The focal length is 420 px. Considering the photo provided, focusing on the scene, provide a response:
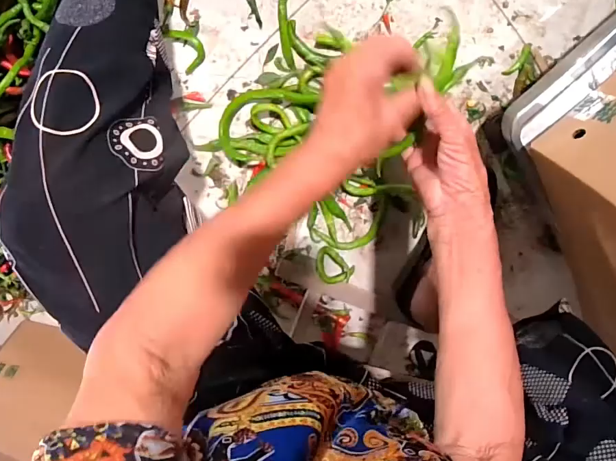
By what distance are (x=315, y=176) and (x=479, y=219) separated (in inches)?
5.74

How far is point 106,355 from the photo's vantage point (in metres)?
0.253

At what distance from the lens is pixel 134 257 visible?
317mm

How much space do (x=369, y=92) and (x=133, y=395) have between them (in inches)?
10.84

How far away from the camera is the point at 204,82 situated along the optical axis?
19.80 inches

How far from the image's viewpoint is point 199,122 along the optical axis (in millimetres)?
528

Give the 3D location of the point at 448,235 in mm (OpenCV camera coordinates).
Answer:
(123, 4, 351)

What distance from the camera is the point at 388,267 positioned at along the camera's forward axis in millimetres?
600

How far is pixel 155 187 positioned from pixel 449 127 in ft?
0.863

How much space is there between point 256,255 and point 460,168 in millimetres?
185

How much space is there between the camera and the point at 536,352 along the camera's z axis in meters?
0.369

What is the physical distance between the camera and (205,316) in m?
0.300

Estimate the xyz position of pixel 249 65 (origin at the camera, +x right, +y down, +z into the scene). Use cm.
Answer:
(-6.5, -20.5, 49.0)

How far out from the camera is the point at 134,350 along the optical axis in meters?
0.254

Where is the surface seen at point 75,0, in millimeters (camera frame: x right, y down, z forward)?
(-194, -211, 291)

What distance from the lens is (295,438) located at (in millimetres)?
252
